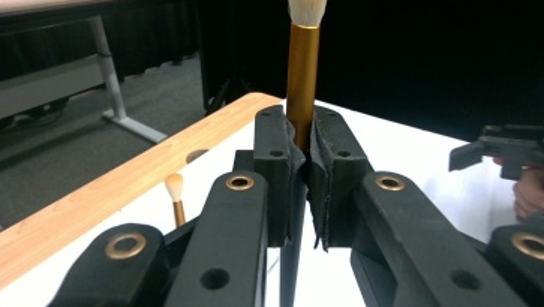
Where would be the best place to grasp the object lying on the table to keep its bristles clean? By its handle.
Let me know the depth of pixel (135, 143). ~167.5 centimeters
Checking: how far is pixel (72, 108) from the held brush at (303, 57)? ~227.2 centimeters
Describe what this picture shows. A dark gripper holds an upright brush with a gold and black handle over a white-topped table, with another brush lying on the table and part of a hand visible at the right.
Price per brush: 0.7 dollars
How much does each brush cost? Each brush costs 0.7 dollars.
